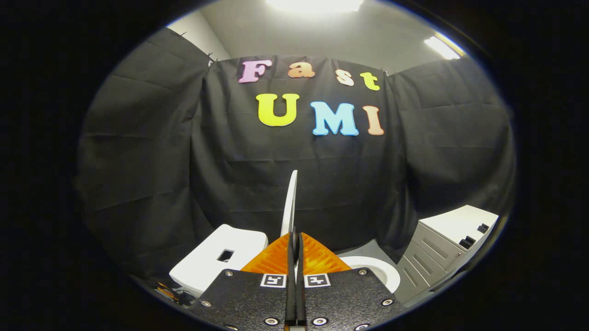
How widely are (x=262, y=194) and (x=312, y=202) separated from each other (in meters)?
0.36

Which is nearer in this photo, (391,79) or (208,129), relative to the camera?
(208,129)

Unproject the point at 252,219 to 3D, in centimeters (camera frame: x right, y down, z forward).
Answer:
(-32.8, 38.8, 99.1)

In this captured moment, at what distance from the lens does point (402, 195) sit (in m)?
1.09

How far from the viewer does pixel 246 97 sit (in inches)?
38.36

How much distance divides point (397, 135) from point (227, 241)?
1.44 metres

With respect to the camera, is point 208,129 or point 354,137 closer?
point 208,129

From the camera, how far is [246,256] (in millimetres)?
318

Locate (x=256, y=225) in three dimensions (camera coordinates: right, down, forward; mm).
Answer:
(-306, 442, 996)

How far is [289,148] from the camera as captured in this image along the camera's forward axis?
1.03 metres

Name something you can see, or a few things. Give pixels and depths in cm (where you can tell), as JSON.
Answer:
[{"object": "toilet lid", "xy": [289, 202]}, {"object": "white toilet tank", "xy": [216, 262], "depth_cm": 26.0}, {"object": "black cloth wall", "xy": [152, 151]}, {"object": "white cabinet", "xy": [441, 248]}]

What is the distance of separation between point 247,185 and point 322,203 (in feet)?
1.80

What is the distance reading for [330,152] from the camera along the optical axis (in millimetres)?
1063

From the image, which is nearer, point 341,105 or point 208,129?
point 208,129

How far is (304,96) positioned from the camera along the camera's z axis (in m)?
1.05

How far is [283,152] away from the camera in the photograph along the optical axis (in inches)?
40.31

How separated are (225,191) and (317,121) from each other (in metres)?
0.87

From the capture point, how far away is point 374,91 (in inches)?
43.98
